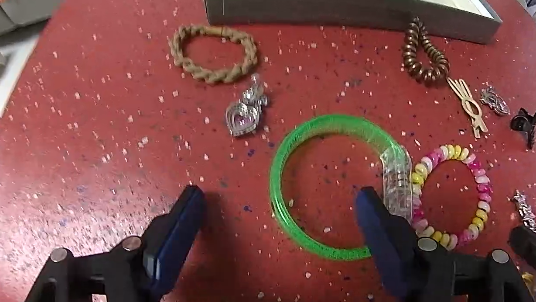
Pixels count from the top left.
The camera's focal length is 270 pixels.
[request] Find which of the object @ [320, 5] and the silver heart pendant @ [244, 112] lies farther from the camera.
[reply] the object @ [320, 5]
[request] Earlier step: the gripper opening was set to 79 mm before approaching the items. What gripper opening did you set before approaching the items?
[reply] 79 mm
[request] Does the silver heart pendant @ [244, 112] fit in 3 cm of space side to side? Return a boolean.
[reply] true
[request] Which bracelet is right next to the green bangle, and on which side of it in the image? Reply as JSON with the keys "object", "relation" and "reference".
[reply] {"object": "pink, white and yellow beaded bracelet", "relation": "right of", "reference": "green bangle"}
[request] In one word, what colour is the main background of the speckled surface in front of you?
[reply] Red
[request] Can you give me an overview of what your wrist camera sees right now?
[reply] A red speckled surface holds a scattering of jewellery, including a braided tan bracelet, a silver heart pendant, a clear green bangle and a bracelet of pink, white and yellow beads. More small trinkets lie towards the right, and part of a grey box sits at the top. Your two dark gripper fingers reach in from the bottom, with one of them at the green bangle.
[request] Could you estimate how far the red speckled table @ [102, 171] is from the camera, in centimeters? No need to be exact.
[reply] about 12 cm
